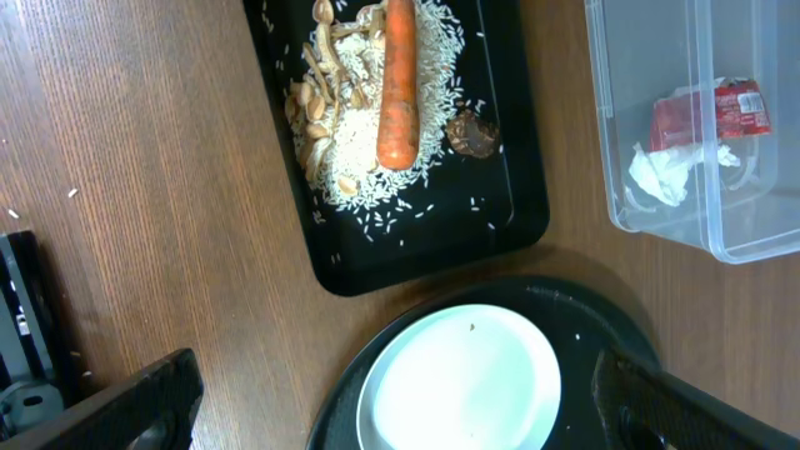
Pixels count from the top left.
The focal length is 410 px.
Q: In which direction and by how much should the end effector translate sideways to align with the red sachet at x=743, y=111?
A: That's 303 mm to the right.
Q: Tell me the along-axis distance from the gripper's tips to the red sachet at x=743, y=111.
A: Something like 295 mm.
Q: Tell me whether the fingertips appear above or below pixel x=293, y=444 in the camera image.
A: In the camera image, the fingertips are above pixel x=293, y=444.
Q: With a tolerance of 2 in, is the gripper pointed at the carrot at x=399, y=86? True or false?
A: True
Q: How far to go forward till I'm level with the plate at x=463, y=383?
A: Still 195 mm.
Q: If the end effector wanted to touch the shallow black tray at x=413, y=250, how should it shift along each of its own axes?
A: It's 10 mm to the right, 94 mm down and 223 mm forward.
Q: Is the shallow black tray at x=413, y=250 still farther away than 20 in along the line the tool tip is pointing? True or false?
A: False
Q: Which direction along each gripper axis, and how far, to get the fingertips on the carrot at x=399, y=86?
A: Using the gripper's own axes, the move from the fingertips to the carrot at x=399, y=86 is 1 mm to the left, 36 mm up and 220 mm forward.
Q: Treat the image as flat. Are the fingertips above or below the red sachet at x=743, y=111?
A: In the image, the fingertips are below the red sachet at x=743, y=111.
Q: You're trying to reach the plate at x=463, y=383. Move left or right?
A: My answer: right.
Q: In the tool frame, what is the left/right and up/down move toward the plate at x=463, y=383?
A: The alignment correction needed for the plate at x=463, y=383 in gripper coordinates is 56 mm to the right and 215 mm down.
